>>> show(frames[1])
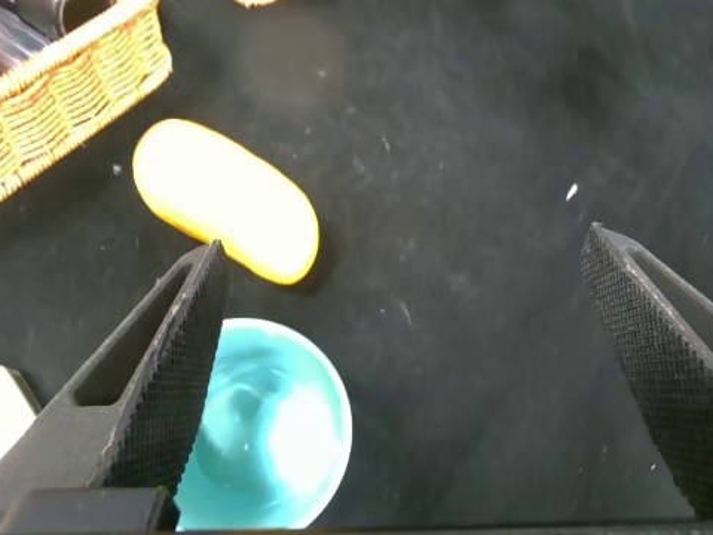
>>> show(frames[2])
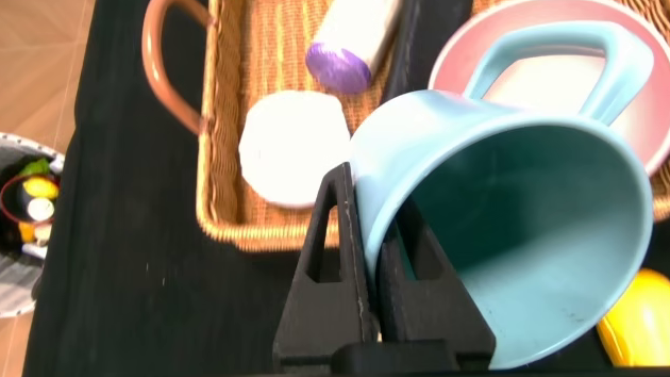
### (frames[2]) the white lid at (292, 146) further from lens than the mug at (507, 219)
yes

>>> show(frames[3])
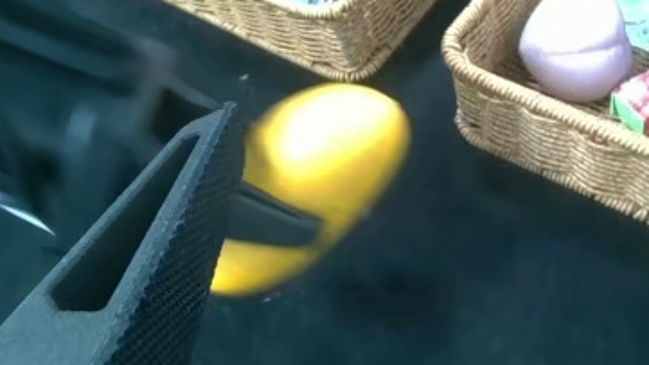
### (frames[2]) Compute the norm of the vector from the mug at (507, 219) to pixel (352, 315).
Somewhere around 0.099 m.

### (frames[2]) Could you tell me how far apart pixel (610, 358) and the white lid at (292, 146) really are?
Roughly 0.301 m.

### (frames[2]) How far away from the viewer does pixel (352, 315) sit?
It's 0.071 m away.

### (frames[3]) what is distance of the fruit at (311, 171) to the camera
Approximately 0.237 m.

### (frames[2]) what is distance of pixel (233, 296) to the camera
It's about 0.305 m away.

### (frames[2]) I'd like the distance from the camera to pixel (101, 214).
Around 0.339 m.

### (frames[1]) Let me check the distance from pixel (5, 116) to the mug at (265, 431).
That's roughly 0.207 m.

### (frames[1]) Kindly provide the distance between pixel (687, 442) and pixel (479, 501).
About 0.206 m, straight-line.

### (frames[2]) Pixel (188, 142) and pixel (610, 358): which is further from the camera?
Pixel (188, 142), I'd say.

